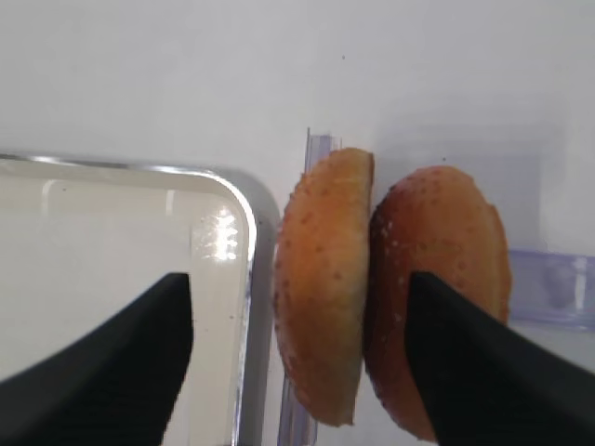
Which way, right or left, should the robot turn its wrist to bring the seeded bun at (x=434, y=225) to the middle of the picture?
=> right
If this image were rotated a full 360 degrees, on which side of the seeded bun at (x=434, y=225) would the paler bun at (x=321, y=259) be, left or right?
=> left
